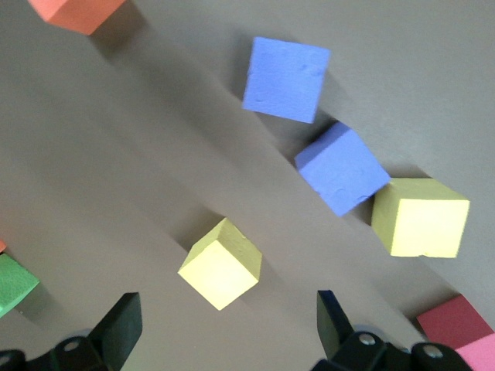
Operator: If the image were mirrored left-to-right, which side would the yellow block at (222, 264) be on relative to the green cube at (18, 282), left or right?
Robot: left
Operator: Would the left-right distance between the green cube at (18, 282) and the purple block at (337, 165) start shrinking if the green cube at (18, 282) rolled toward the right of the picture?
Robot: yes
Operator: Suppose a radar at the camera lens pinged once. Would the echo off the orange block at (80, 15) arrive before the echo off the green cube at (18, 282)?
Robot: yes
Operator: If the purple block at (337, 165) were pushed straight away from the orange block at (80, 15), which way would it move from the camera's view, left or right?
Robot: right
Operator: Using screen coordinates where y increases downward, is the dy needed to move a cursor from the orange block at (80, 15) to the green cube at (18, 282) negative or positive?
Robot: positive
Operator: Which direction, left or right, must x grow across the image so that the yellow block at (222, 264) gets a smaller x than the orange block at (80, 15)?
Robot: left
